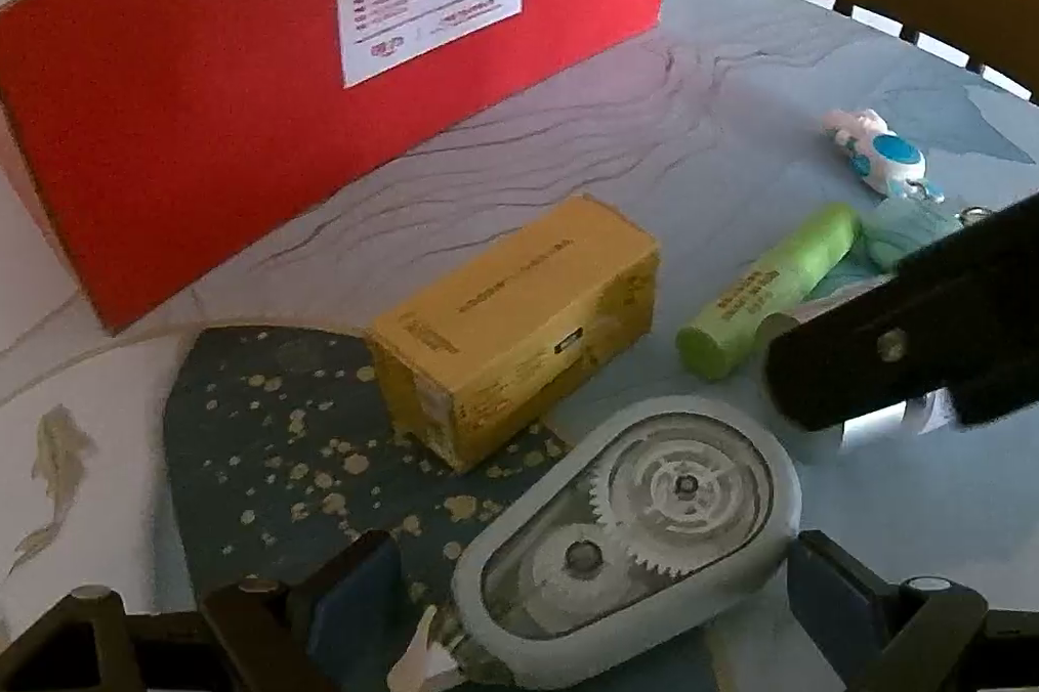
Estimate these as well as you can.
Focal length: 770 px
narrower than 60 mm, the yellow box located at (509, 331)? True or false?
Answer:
True
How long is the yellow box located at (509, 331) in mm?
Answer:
78
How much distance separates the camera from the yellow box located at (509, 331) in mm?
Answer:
169
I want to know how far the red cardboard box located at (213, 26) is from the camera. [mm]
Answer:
172
